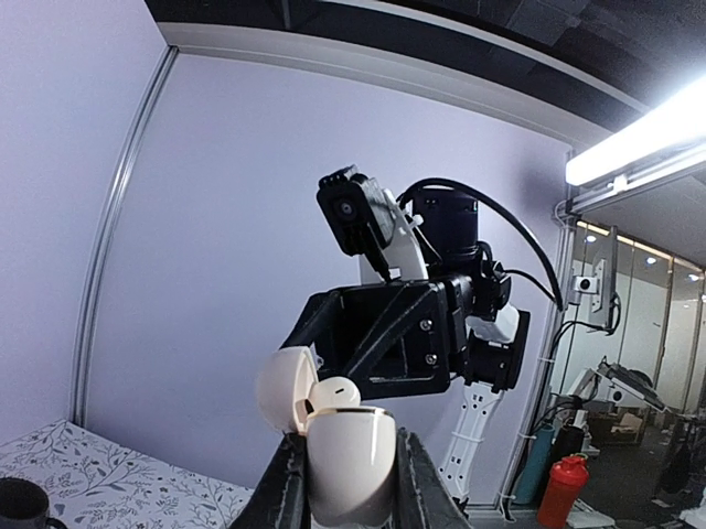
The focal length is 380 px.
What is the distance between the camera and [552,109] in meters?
2.24

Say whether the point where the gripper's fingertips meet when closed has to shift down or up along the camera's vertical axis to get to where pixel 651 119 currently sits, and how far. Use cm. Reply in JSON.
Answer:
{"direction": "up", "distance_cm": 26.7}

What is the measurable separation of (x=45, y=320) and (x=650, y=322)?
499.8 cm

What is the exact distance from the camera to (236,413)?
711 millimetres

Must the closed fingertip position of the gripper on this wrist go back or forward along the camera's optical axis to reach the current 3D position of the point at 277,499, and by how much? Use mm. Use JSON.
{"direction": "back", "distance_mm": 30}

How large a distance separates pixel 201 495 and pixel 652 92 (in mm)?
3296

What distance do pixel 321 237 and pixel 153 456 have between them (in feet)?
2.05

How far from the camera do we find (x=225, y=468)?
27.38 inches

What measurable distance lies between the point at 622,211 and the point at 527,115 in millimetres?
2020

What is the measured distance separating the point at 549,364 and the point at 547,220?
1.081ft

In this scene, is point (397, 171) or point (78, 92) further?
point (397, 171)

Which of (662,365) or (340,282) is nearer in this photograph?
(340,282)

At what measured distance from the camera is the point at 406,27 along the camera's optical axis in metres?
2.20

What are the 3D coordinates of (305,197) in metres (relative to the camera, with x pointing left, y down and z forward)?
(0.092, -0.127, 0.762)

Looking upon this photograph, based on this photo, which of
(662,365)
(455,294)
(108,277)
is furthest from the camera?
(662,365)

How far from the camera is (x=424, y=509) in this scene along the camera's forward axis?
0.06 m

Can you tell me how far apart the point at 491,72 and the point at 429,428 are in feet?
7.95

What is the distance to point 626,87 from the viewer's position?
190.6 cm

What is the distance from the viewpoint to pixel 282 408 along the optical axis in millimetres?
94

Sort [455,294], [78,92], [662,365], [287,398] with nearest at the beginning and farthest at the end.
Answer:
[287,398] → [455,294] → [78,92] → [662,365]

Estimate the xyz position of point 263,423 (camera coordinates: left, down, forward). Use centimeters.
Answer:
(17.9, 33.9, 71.3)

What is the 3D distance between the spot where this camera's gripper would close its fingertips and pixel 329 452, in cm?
2.0

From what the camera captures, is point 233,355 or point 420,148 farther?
point 420,148

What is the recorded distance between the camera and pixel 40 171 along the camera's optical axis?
0.49 metres

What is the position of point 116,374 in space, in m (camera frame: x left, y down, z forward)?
(0.521, 0.255, 0.702)

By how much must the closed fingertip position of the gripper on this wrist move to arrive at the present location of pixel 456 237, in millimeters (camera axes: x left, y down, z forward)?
(-83, -69, 193)

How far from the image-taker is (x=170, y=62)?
768mm
